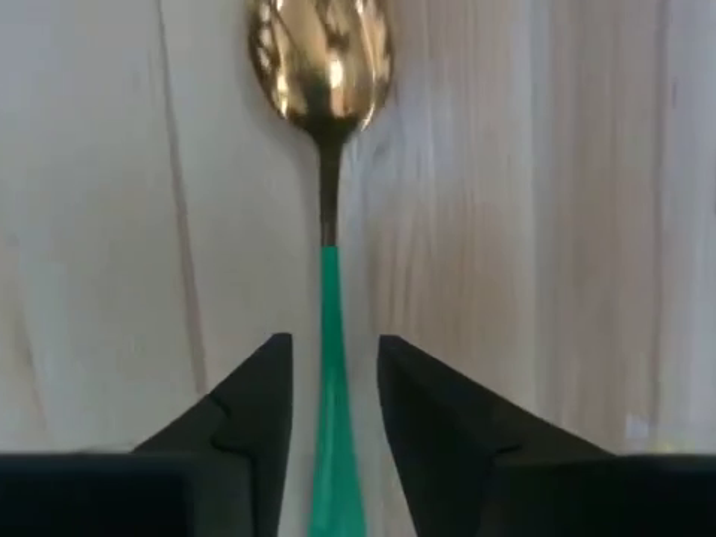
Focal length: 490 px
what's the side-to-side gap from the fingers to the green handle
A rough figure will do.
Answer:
3 mm right
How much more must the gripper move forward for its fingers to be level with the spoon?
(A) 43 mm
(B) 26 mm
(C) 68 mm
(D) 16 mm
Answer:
B
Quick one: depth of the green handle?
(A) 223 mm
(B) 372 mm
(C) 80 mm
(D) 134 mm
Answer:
D
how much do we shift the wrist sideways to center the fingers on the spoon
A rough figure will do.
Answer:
3 mm left
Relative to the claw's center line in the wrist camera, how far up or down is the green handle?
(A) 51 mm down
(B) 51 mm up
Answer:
A
